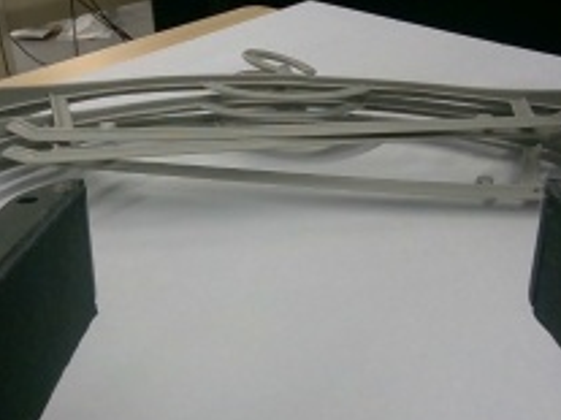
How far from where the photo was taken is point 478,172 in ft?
1.29

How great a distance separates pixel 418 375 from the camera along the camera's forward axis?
25.4cm

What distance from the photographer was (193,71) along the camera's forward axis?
52.2cm

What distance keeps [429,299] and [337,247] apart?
0.06 meters

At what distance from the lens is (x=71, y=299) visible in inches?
3.68

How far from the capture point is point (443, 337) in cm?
27.1

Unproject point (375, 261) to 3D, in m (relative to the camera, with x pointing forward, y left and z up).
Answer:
(0.314, -0.050, -0.027)

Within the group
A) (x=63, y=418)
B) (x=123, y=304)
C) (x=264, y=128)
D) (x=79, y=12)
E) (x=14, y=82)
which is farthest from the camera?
(x=79, y=12)

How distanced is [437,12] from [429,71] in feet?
2.11

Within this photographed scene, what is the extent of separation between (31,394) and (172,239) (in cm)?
24.7

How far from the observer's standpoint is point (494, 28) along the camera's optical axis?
1.04 meters

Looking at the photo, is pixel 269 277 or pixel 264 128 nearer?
pixel 269 277

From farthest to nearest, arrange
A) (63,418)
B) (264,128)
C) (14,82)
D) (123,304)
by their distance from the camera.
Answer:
(14,82)
(264,128)
(123,304)
(63,418)

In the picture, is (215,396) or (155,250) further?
(155,250)

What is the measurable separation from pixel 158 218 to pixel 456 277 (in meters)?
0.17

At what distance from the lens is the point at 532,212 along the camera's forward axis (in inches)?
13.96

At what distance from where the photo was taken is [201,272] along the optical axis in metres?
0.30

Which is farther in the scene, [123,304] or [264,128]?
[264,128]

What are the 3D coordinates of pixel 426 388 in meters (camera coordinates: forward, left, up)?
(0.248, -0.060, -0.073)

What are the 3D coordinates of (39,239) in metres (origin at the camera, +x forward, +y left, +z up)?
(0.082, 0.034, -0.004)

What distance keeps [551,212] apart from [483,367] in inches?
7.03

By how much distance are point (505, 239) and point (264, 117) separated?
0.17 m

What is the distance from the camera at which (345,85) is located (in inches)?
15.63
